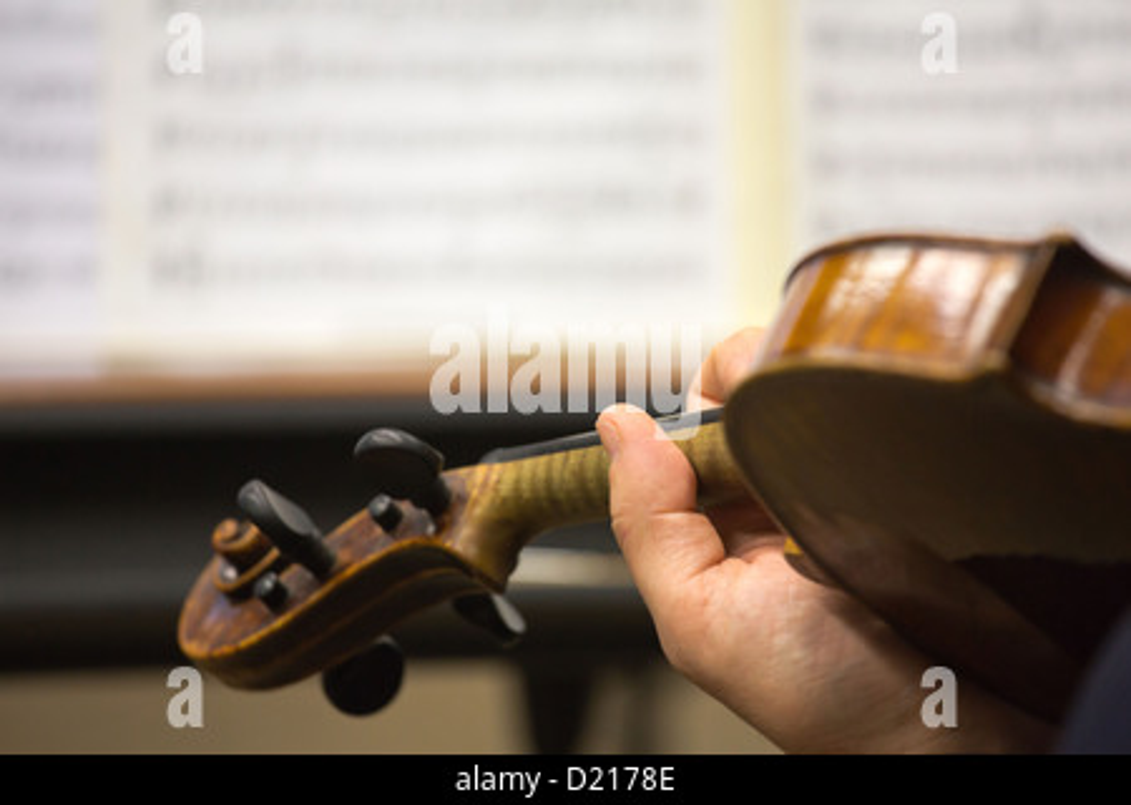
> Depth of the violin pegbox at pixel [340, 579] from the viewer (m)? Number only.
0.516
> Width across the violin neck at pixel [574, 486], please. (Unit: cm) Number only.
2.5
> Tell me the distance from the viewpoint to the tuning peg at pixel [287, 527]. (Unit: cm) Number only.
50.4
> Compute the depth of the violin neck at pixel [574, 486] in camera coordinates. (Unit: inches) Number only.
19.2
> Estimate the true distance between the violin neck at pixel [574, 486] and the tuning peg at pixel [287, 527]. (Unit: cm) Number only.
8.7
